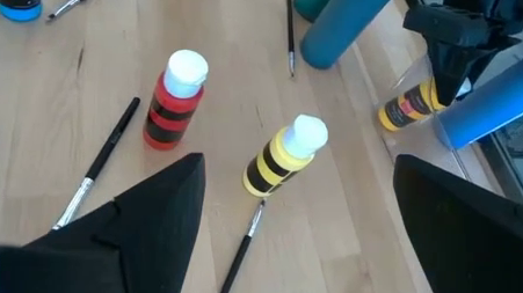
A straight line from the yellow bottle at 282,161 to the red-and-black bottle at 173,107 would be 0.089 meters long.
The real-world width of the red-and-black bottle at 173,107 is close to 0.032 meters.
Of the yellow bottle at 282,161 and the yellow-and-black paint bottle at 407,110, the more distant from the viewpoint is the yellow-and-black paint bottle.
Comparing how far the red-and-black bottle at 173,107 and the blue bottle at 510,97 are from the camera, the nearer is the red-and-black bottle.
